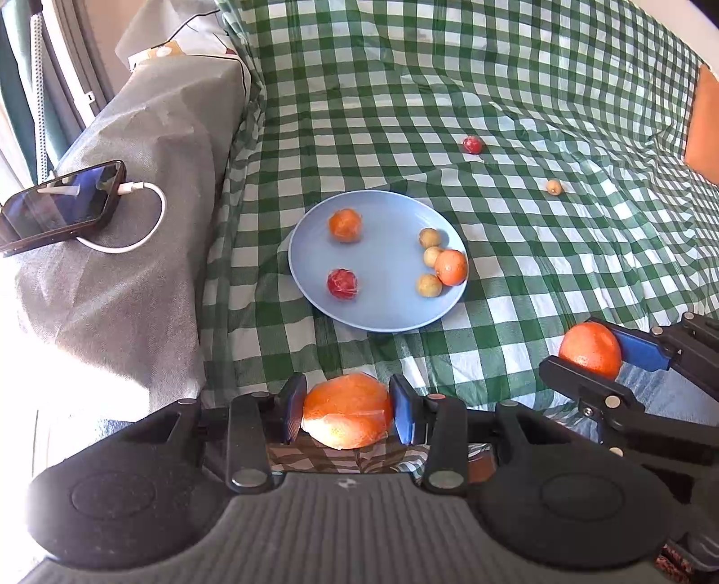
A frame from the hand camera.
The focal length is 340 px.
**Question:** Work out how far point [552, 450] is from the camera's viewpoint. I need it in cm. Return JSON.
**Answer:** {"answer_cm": 6.2}

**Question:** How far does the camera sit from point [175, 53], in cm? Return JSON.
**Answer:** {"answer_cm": 42.1}

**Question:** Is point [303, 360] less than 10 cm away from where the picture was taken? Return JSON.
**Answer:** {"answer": false}

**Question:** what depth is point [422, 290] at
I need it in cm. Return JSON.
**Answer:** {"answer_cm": 34.6}

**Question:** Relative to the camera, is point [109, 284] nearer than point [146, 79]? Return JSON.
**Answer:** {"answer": true}

